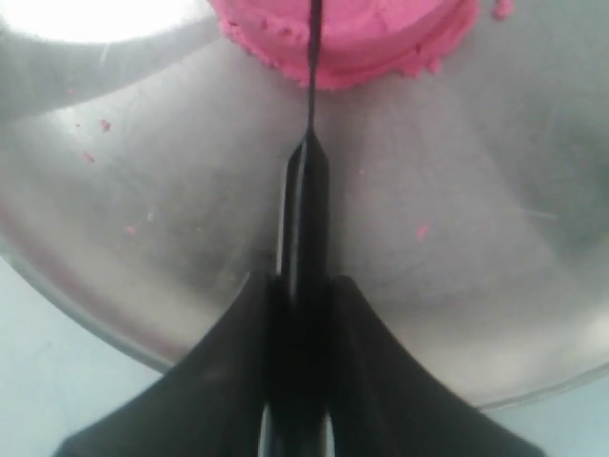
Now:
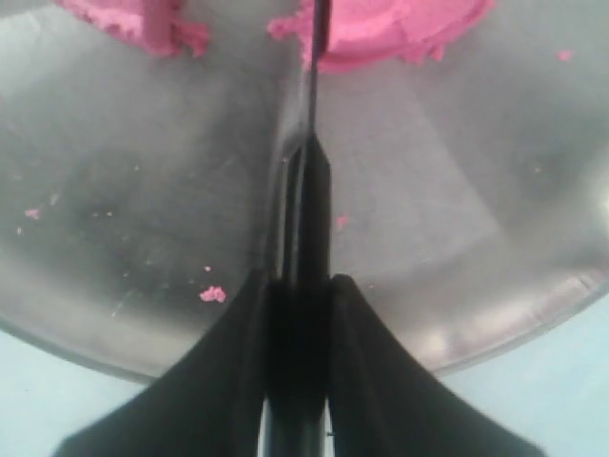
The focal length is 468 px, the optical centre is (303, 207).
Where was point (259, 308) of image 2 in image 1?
on the gripper
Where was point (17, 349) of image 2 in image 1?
[118, 364]
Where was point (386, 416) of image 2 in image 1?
on the gripper
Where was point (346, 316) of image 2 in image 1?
on the gripper
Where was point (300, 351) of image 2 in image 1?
on the gripper
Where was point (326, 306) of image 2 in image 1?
on the gripper
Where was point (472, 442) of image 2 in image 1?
on the gripper
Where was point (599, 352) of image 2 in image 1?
out of view
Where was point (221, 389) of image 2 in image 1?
on the gripper
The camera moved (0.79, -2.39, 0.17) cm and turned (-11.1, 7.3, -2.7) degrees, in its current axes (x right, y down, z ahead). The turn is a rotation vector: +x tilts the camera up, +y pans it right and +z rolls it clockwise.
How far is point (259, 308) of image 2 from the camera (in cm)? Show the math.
Same point in image 1: it moves with the camera, so can't triangulate
Depth by eye ≈ 9.7 cm
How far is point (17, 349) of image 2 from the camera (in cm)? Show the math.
Same point in image 1: (118, 364)
Lens distortion: small
With the camera's turn undone = (118, 364) rotated by (11.1, -7.3, 2.7) degrees = (50, 264)
Shift in y = 264 − 349 = -85 px
Pixels from centre = 264 − 207 = 57 px
Depth = (focal length × move down − pixels from centre × move ahead) ÷ shift = (468 × (-2.39) − 57 × 0.17) ÷ (-85) = (-1118.52 − 9.69) ÷ (-85) = -1128.21 ÷ (-85) = 13.3 cm
